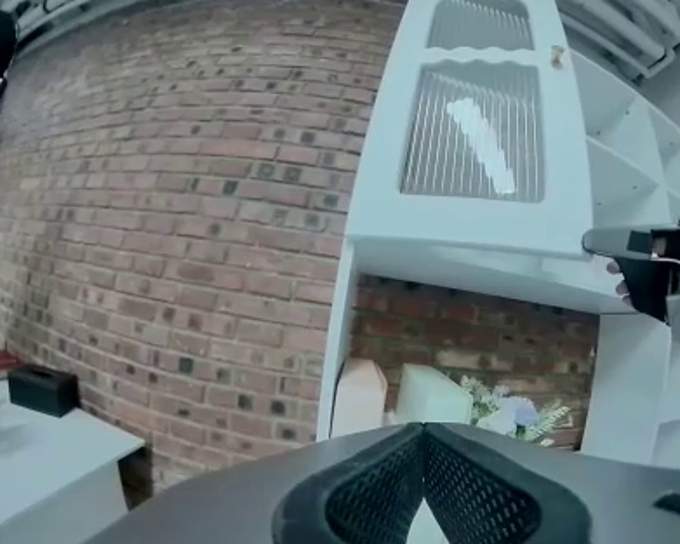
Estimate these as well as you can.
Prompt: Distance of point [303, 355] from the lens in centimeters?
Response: Approx. 63.3 centimetres

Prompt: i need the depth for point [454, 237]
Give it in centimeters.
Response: Approx. 28.4 centimetres

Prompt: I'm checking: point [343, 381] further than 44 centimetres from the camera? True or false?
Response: False

